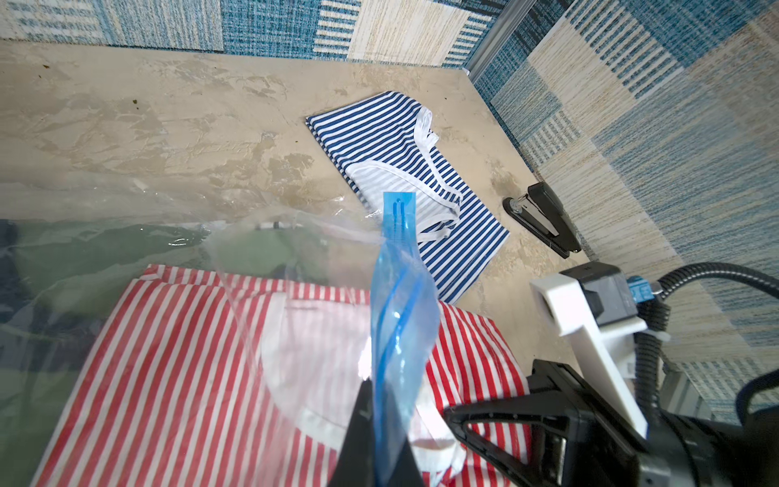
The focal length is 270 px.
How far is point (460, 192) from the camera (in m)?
0.447
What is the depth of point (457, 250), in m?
0.391
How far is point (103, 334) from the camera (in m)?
0.191
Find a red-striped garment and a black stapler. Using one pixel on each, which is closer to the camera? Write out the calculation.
Red-striped garment: at (171, 416), depth ≈ 18.5 cm
Black stapler: at (536, 210), depth ≈ 46.7 cm
Depths: 18.5 < 46.7
Answer: red-striped garment
